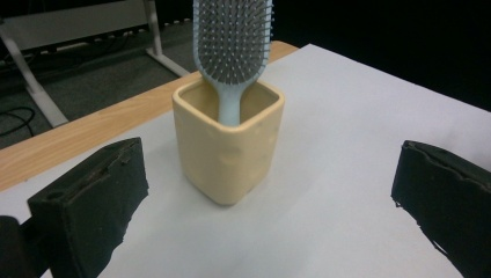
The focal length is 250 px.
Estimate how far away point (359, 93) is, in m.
0.467
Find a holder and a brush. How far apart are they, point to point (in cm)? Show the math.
Holder: pixel (228, 148), depth: about 20.4 cm
Brush: pixel (232, 44), depth: about 21.8 cm
Gap in the image plane: about 9.0 cm
Depth gap = 21.8 - 20.4 = 1.4 cm
Distance = sqrt(gap in the image plane^2 + depth gap^2) = sqrt(9.0^2 + 1.4^2) = 9.1 cm
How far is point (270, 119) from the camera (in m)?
0.221
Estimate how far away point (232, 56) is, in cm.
22.3
